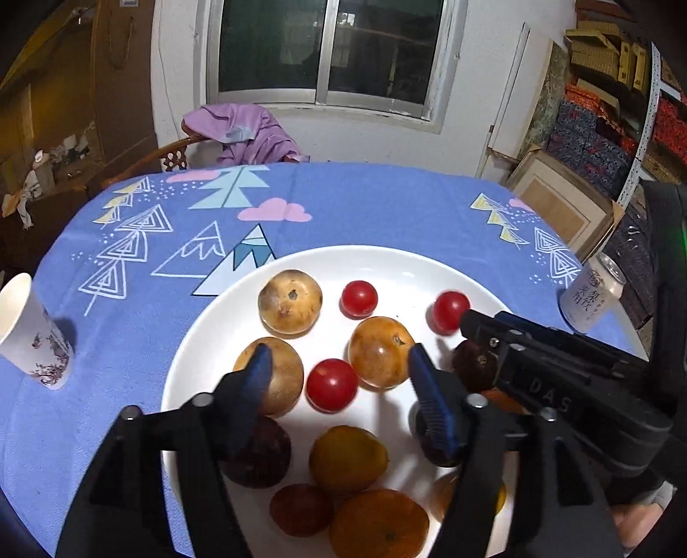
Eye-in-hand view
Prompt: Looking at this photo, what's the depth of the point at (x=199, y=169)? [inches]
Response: 14.7 in

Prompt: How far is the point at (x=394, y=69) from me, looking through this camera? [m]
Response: 0.948 m

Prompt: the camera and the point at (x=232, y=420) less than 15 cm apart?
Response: yes

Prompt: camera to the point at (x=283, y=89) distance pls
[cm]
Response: 99.2 cm

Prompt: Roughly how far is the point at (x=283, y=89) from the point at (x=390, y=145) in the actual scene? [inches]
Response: 23.3 in

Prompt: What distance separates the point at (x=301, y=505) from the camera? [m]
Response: 0.086 m

